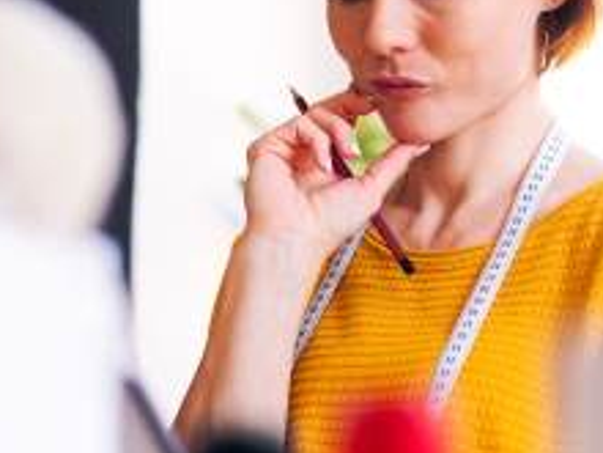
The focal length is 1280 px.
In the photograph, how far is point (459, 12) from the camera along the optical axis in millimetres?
1179

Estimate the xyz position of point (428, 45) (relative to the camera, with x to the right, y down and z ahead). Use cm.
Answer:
(12, -17, 119)

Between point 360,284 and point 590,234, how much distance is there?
9.6 inches

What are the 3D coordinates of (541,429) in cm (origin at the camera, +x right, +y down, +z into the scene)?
(20, 17, 107)

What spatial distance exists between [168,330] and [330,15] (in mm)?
1377

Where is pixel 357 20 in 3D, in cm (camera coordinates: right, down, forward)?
(5, -20, 122)

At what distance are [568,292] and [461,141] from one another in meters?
0.22

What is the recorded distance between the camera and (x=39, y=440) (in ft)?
1.60

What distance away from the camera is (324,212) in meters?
1.25

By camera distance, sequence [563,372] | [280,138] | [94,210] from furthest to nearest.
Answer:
[94,210] > [280,138] > [563,372]

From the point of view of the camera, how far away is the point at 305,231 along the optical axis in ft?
4.01

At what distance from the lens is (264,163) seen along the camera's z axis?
128cm

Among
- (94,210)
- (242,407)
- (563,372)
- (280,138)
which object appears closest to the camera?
(563,372)

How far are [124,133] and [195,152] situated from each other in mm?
410

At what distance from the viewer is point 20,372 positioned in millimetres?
482

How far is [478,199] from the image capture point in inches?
50.6

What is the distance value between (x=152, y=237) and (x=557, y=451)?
1.53 meters

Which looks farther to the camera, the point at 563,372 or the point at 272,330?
the point at 272,330

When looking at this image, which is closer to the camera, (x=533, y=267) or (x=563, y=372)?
(x=563, y=372)

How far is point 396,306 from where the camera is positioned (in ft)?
4.03

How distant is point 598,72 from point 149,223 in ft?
3.40

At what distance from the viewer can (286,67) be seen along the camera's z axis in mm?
2972
